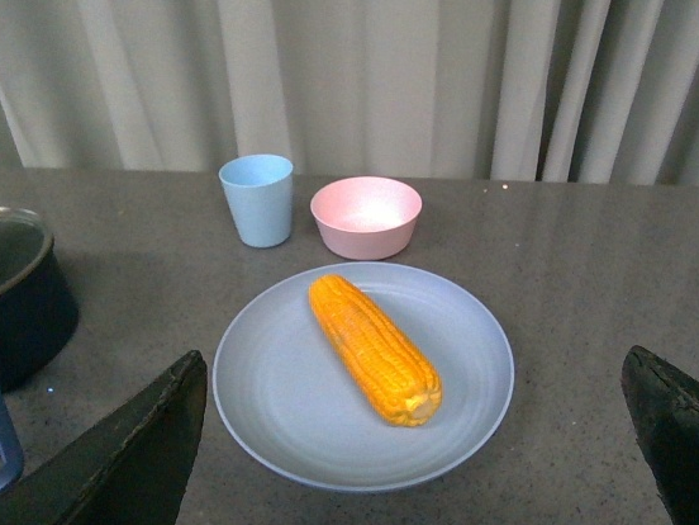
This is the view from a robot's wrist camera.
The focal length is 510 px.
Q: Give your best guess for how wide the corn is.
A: 48 mm
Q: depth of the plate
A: 373 mm
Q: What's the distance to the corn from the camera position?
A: 361 mm
